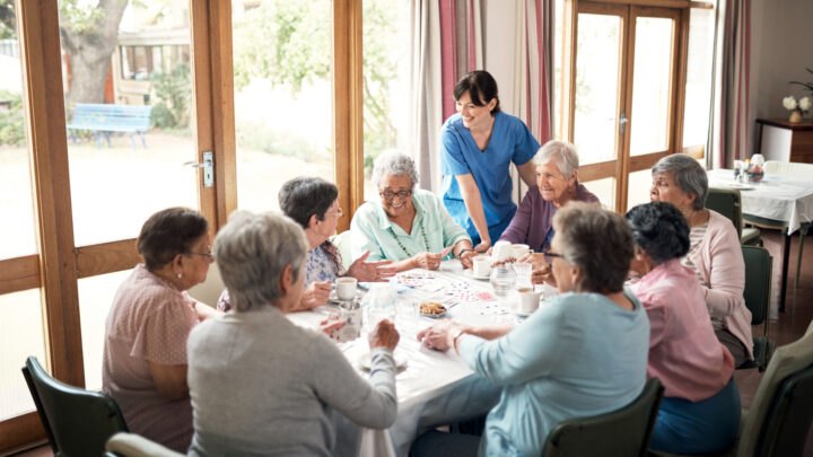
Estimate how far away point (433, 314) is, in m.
2.443
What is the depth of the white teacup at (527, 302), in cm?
246.3
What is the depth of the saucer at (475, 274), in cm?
295.3
